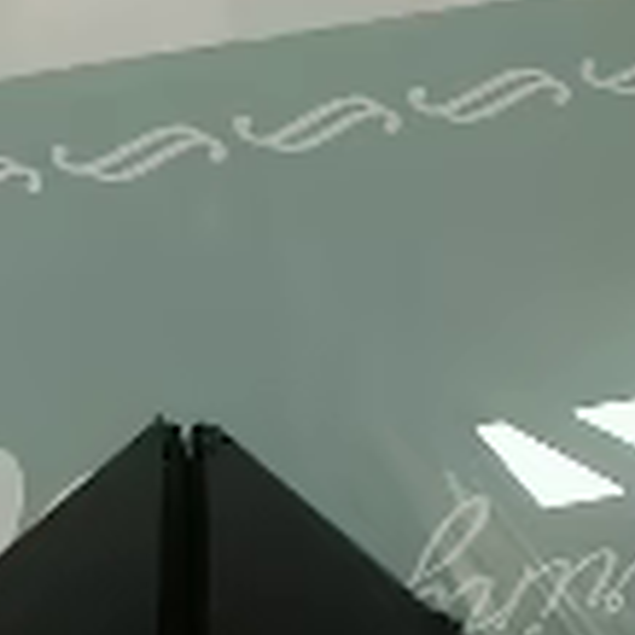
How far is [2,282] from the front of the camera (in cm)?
26.8

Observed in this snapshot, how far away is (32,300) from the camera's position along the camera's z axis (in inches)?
10.68

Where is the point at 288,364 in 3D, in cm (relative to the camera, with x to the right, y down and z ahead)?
(-0.6, 1.0, 29.3)

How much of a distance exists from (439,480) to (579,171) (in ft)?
0.244

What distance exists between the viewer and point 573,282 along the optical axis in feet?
0.998

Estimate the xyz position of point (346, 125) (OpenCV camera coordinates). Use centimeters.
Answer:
(0.6, -3.8, 27.6)

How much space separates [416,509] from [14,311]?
10.2cm

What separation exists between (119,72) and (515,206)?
0.289 feet

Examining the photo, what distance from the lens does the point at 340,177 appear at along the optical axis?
0.919ft

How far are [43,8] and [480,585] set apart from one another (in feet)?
0.543

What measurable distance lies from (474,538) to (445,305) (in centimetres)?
5.9

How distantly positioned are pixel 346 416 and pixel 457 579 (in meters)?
0.052

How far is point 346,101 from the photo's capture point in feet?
0.900

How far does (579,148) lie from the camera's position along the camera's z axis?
292 millimetres

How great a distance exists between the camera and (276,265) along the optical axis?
28.3cm

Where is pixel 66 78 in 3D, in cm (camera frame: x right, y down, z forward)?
(-4.7, -4.5, 25.7)

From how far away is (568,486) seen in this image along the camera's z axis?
0.324m

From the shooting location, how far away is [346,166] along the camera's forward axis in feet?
0.917
